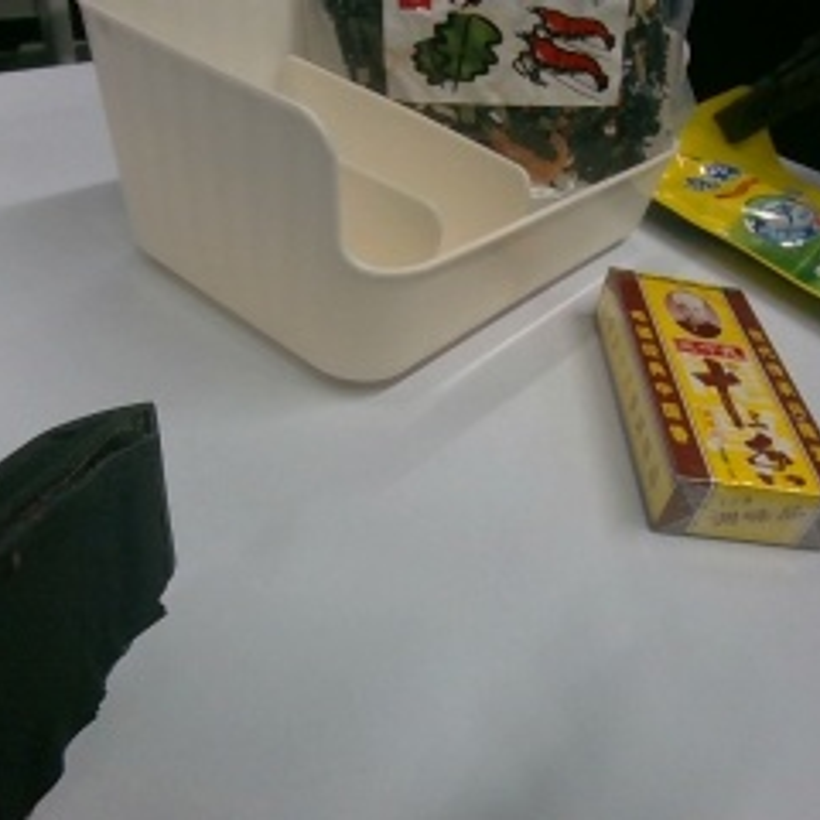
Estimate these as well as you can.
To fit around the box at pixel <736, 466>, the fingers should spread 6.2 centimeters.
